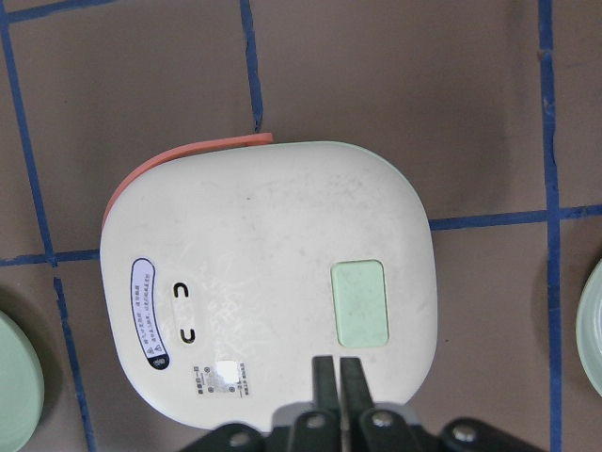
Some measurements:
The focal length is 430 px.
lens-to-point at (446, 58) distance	36 centimeters
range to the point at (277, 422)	23 centimeters
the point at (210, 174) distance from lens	23 centimeters
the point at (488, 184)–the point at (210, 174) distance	25 centimeters
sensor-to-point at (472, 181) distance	37 centimeters
